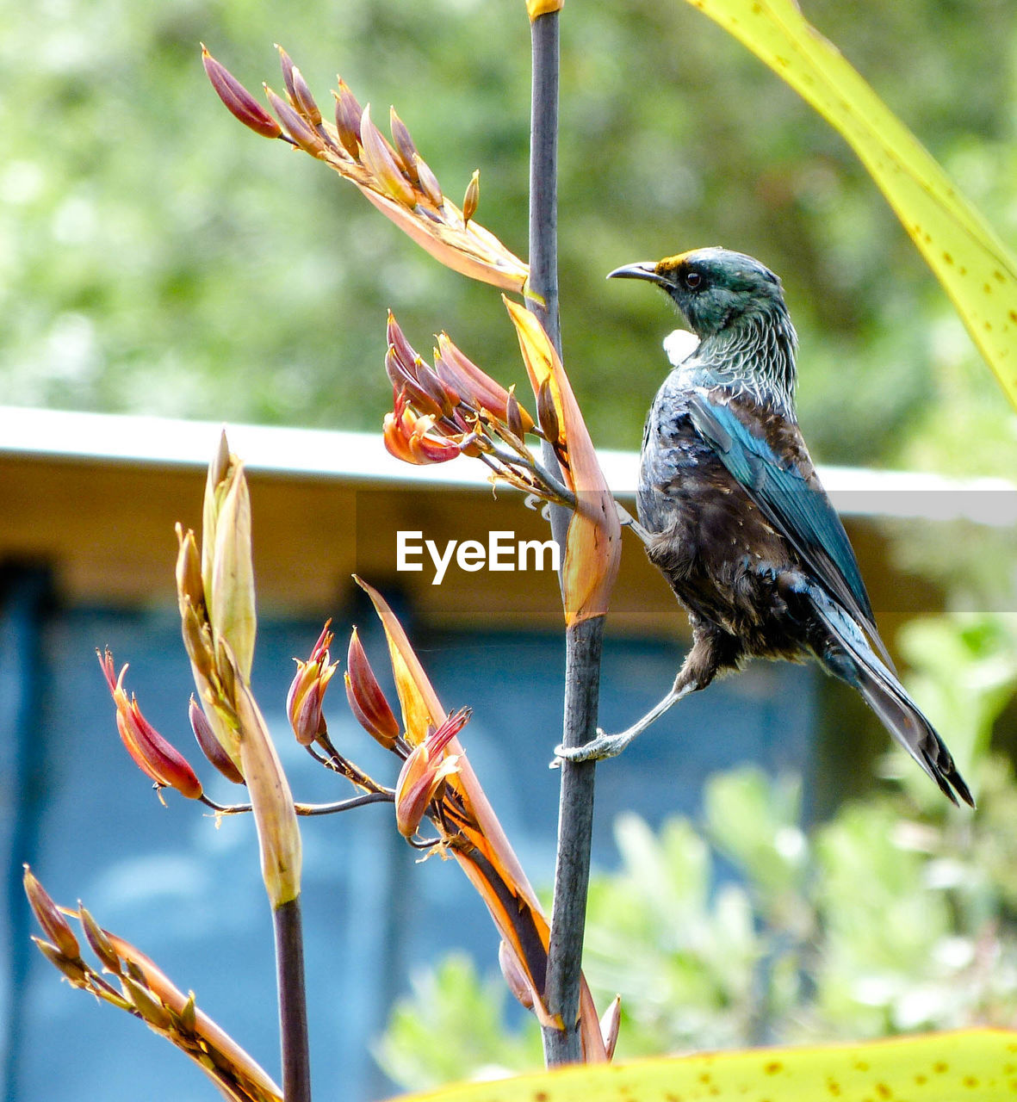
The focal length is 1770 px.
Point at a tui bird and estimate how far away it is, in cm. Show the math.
Pixel: (752, 508)
Endpoints: (677, 256), (954, 799)
Size in the image = sqrt((954 - 677)^2 + (799 - 256)^2) = 610 px
Physical size: about 27.0 cm
Distance from the camera = focal length * physical size / size in the image = 1770 * 27.0 / 610 = 78.3 cm
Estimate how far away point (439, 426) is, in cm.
70.5
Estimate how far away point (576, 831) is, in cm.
71.4
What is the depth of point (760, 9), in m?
0.675
